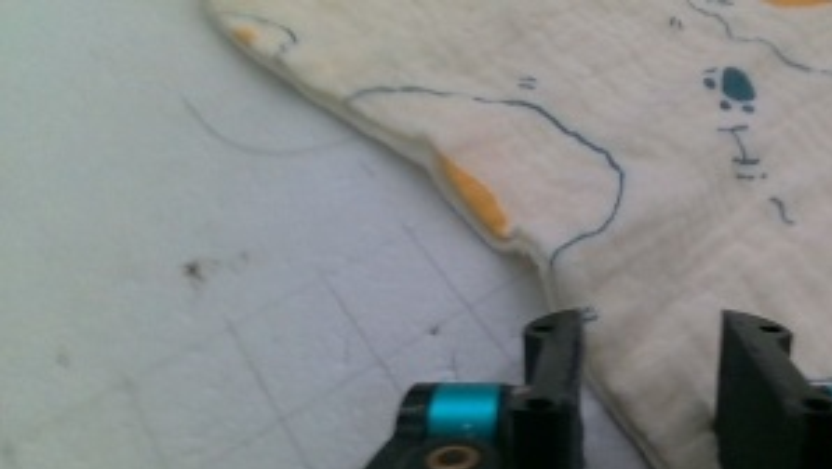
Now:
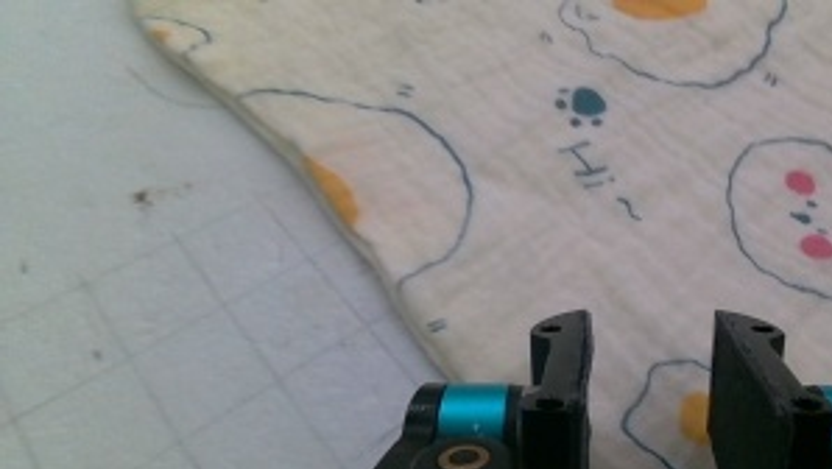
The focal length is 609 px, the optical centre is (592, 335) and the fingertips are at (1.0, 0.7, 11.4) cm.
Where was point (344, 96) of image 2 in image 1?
[460, 90]
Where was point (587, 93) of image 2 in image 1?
[737, 75]
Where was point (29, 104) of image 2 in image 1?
[83, 144]
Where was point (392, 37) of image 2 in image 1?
[500, 20]
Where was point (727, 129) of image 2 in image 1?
out of view
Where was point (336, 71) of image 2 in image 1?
[443, 61]
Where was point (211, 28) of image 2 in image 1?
[295, 27]
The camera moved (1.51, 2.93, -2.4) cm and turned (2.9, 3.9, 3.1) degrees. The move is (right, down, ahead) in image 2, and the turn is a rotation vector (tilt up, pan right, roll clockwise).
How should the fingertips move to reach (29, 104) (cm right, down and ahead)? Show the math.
Same point in image 1: (83, 144)
Lens distortion: small
Corrected for the turn = (83, 144) rotated by (-2.9, -3.9, -3.1) degrees = (7, 197)
Parallax in y = 197 - 104 = 93 px
Pixels from centre = 197 - 335 = -138 px
Depth = (focal length · move down - pixels from centre · move ahead) / parallax = (609 · 2.93 - (-138) · (-2.4)) / 93 = (1784.37 - 331.2) / 93 = 1453.17 / 93 = 15.6 cm
Right of the camera ≈ -14.6 cm
Down from the camera ≈ -6.0 cm
Offset = (right, down, depth) - fingertips = (-14.6, -6.0, 15.6) - (1.0, 0.7, 11.4) = (-15.6, -6.7, 4.2) cm
Between the fingers? no
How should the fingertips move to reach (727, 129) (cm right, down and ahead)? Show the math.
Same point in image 1: out of view, so can't triangulate
Depth ≈ 17.2 cm
Right of the camera = (x - centre x) · depth / focal length = (727 - 592) · 17.2 / 609 = 3.8 cm
Down from the camera = (y - centre y) · depth / focal length = (129 - 335) · 17.2 / 609 = -5.8 cm
Offset = (right, down, depth) - fingertips = (3.8, -5.8, 17.2) - (1.0, 0.7, 11.4) = (2.8, -6.5, 5.8) cm
Between the fingers? no
